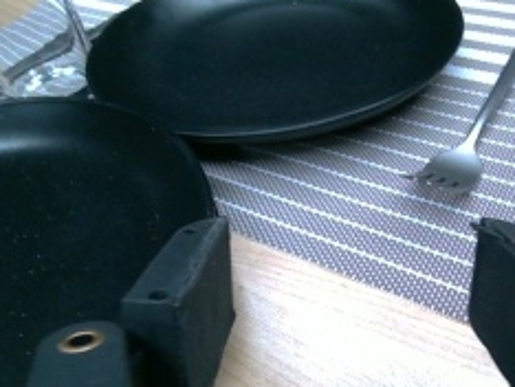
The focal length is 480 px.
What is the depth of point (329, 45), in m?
0.289
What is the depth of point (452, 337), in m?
0.164
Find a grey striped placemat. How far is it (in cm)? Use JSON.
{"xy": [315, 196], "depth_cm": 21.5}
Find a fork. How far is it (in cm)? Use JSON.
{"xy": [452, 172], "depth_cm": 21.3}
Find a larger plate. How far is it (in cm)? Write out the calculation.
Position in the image: (254, 56)
Endpoints: (89, 58), (450, 58)
Apparent size = 450 - 89 = 361 px
Actual size ≈ 19.7 cm
Distance = focal length × actual size / apparent size = 480 × 19.7 / 361 = 26.2 cm
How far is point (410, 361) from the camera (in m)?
0.159
